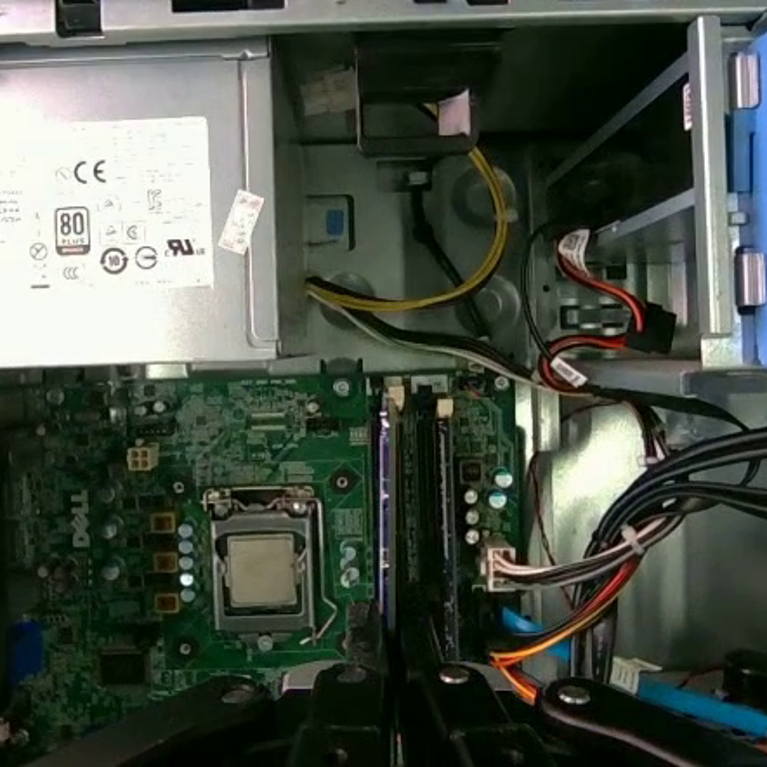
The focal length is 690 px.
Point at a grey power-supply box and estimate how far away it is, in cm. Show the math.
Pixel: (30, 210)
Opposite edges: (41, 52), (49, 365)
Apparent size = √((49 - 41)² + (365 - 52)²) = 313 px
Real size ≈ 7.8 cm
Depth = focal length × real size / apparent size = 690 × 7.8 / 313 = 17.2 cm
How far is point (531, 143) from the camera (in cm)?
31.6
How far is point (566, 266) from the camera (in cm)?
26.1
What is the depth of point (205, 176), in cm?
17.2
